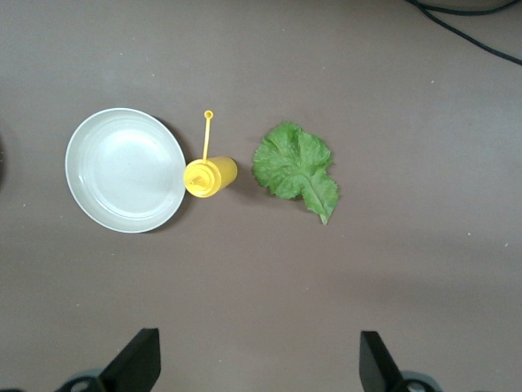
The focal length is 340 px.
Would moving the gripper right in the camera's view bring it closer to the yellow squeeze bottle at (207, 176)?

no

Camera's view: is leftward or rightward the way to push the yellow squeeze bottle at (207, 176) so it ends up touching the green lettuce leaf?

rightward

